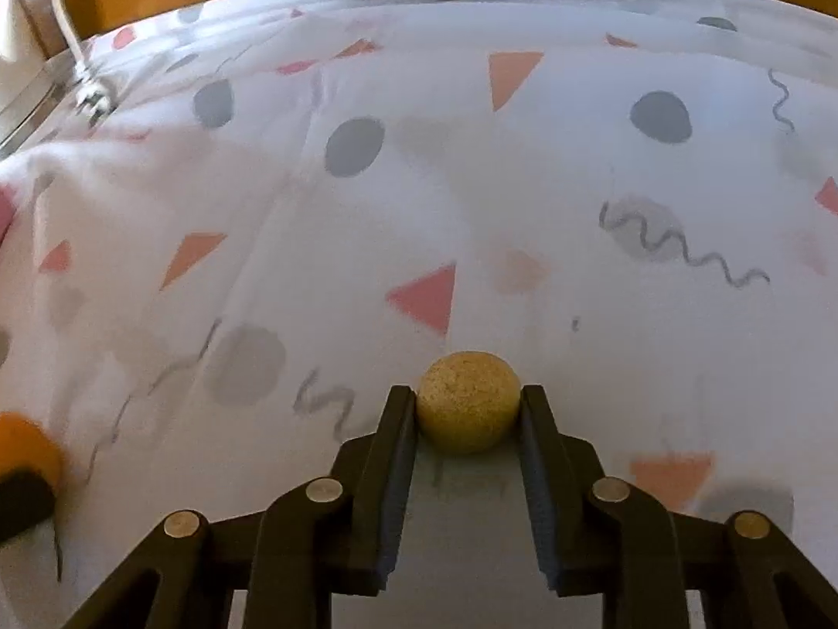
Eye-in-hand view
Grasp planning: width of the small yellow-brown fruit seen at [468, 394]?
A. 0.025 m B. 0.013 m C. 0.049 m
A

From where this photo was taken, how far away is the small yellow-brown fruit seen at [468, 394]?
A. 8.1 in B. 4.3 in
B

